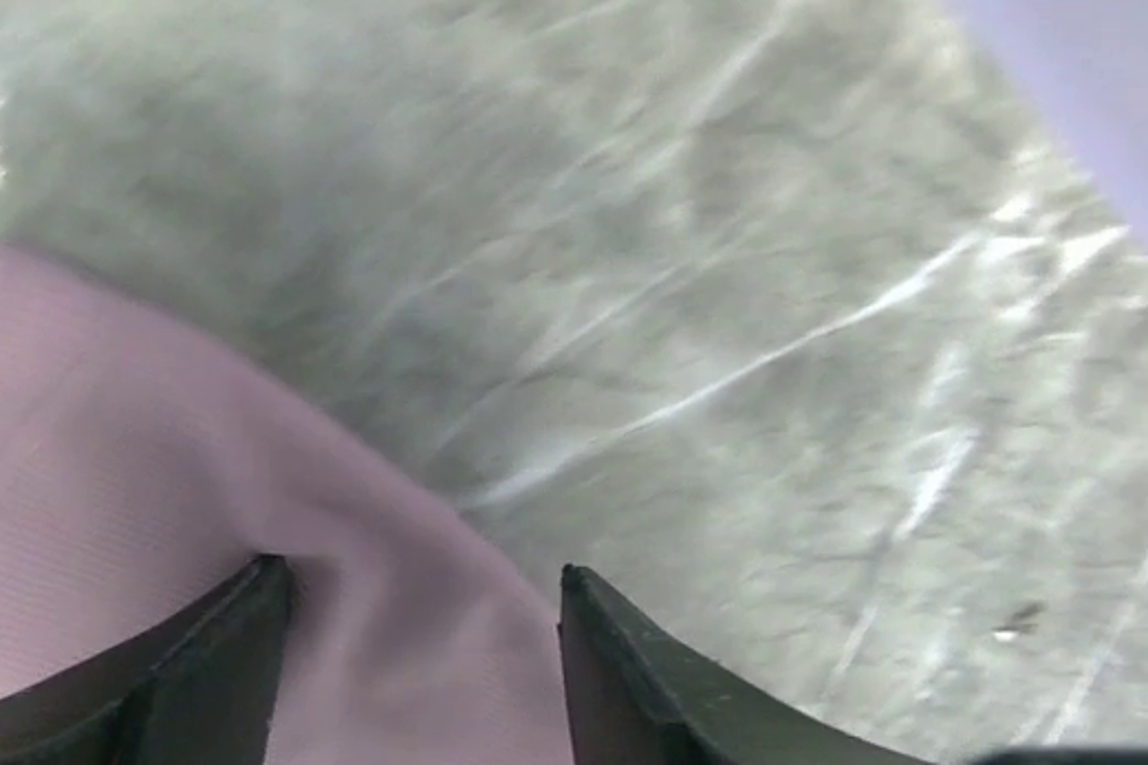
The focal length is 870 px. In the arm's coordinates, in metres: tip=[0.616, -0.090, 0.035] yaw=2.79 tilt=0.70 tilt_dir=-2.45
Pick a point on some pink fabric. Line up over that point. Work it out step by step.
Pink fabric: at (78, 461)
Going straight down, the gripper lands at: (400, 557)
Offset right in the picture ≈ -0.053 m
Offset up in the picture ≈ 0.022 m
Picture right, in the arm's axes = (cos(yaw), sin(yaw)) = (cos(2.79), sin(2.79)) = (-0.939, 0.344)
Picture up, in the arm's axes = (-sin(yaw), cos(yaw)) = (-0.344, -0.939)
Move = offset right × picture right + offset up × picture up = -0.053 × (-0.939, 0.344) + 0.022 × (-0.344, -0.939) = (0.042, -0.039) m
New position = tip + move = (0.616, -0.090) + (0.042, -0.039) = (0.658, -0.129) m
Distance to move = √(0.042² + (-0.039)²) = 0.057 m
Lined up already (within 0.02 m)? 0.057 ≥ 0.02, so no
